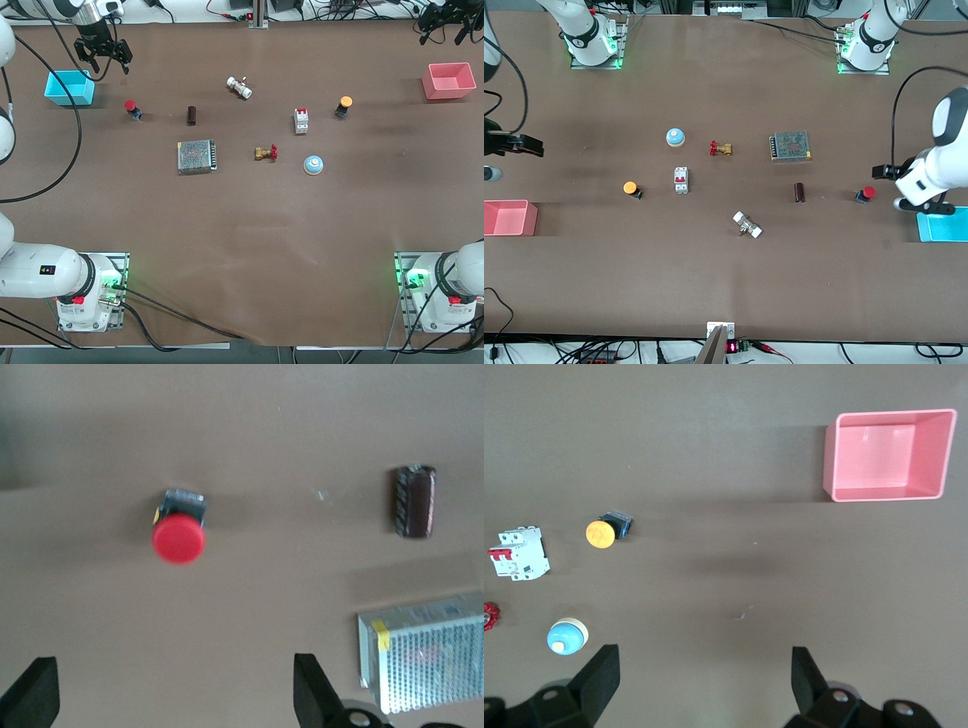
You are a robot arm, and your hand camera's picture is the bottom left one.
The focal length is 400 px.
Measured in the wrist cam image, the red button located at (x=179, y=532)'s vertical distance from the end effector's aim line is 0.038 m up.
Measured along the approach axis, the fingertips are short of the red button located at (x=179, y=532) by 0.127 m.
